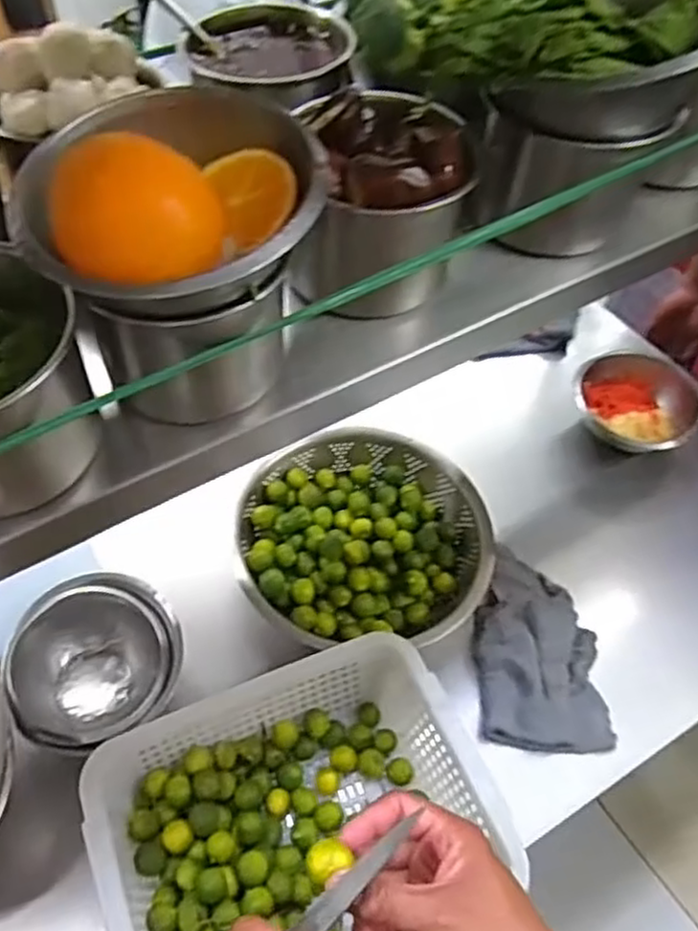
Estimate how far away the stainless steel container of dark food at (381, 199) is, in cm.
44.9
